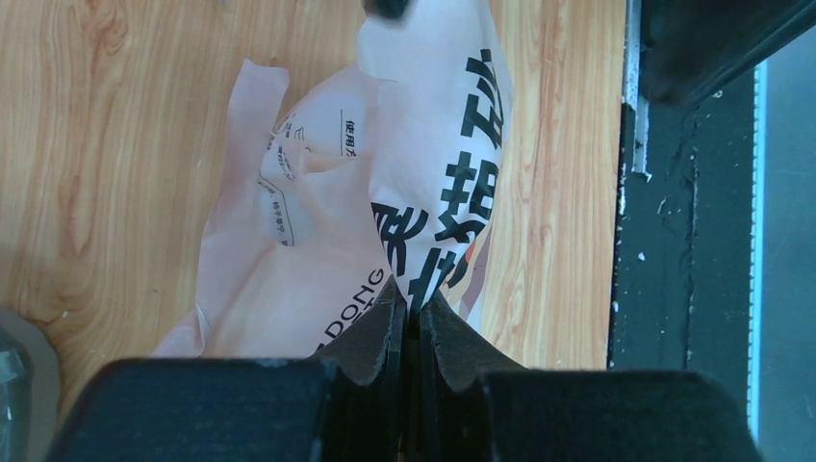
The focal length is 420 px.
Quick check: fingertips to the bag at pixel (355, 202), along the approach axis, how far?
(A) 0.050 m (B) 0.030 m (C) 0.138 m (D) 0.083 m
B
Is the bag left or right of the robot hand?
(A) right (B) left
B
